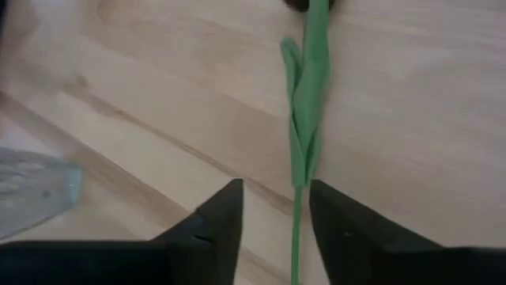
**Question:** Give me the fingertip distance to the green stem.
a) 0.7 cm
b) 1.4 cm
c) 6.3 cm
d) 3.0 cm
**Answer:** c

